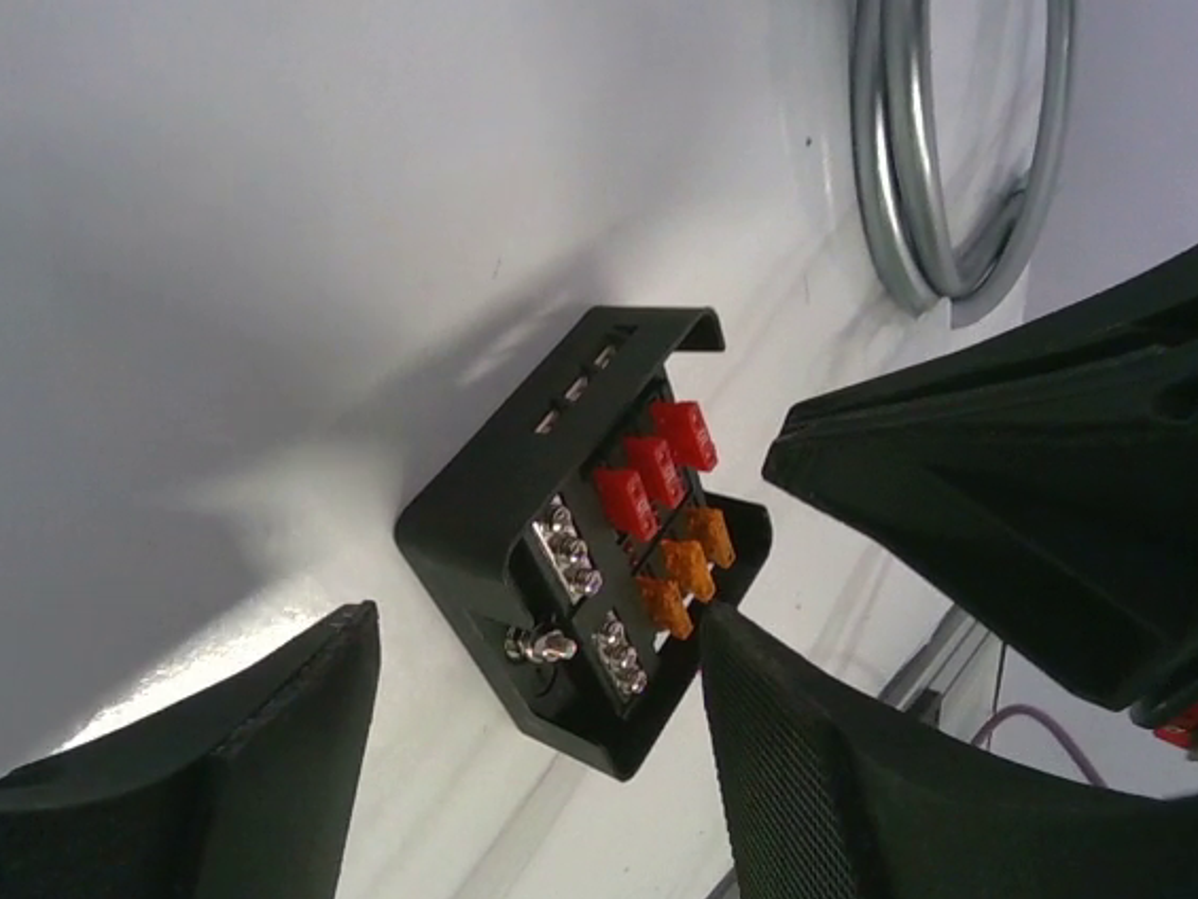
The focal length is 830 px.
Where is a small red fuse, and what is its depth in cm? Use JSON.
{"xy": [681, 425], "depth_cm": 19.6}
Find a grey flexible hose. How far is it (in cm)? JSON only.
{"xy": [917, 263], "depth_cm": 34.8}
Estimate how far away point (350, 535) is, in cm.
16.9
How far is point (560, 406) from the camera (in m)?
0.186
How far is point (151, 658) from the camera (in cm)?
14.2
